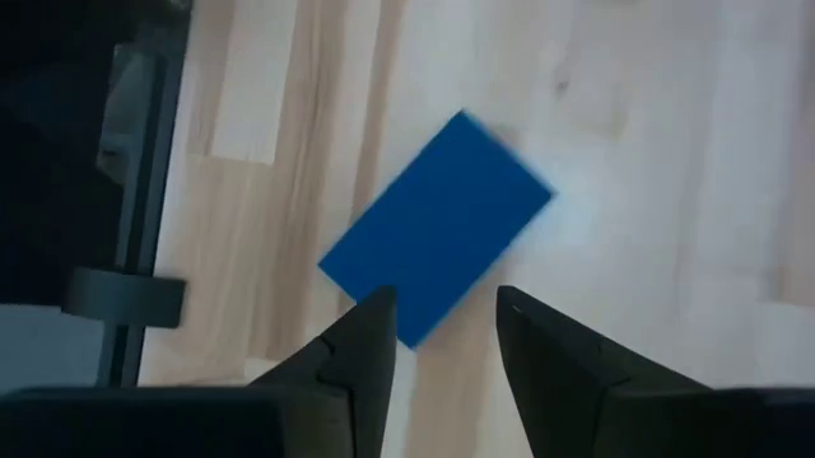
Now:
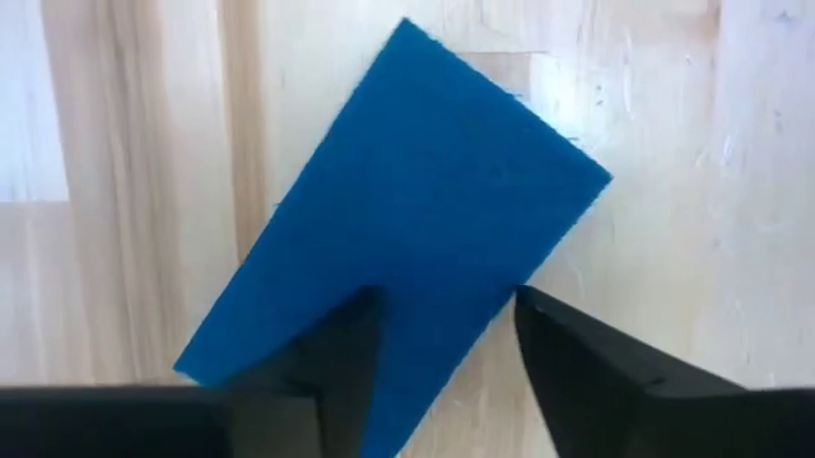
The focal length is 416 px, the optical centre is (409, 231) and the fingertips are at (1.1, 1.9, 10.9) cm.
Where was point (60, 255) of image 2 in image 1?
[260, 191]
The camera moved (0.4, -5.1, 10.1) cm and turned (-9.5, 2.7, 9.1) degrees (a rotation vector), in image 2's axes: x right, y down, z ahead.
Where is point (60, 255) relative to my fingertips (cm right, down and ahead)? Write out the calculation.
In image 1: (260, 191)
Lens distortion: small
Without the rotation = (260, 191) rotated by (9.5, -2.7, -9.1) degrees = (223, 146)
Disparity in x = 223 - 60 = 163 px
Pixels from centre = 223 - 409 = -186 px
Depth = (focal length * move right - pixels from centre * move ahead) / disparity = (416 * 0.4 - (-186) * 10.1) / 163 = (166.4 - (-1878.6)) / 163 = 2045 / 163 = 12.5 cm
Right of the camera = (x - centre x) * depth / focal length = (60 - 409) * 12.5 / 416 = -10.5 cm
Down from the camera = (y - centre y) * depth / focal length = (255 - 231) * 12.5 / 416 = 0.7 cm
Offset = (right, down, depth) - fingertips = (-10.5, 0.7, 12.5) - (1.1, 1.9, 10.9) = (-11.6, -1.2, 1.6) cm
If I closed now, would that point be between the fingertips? no
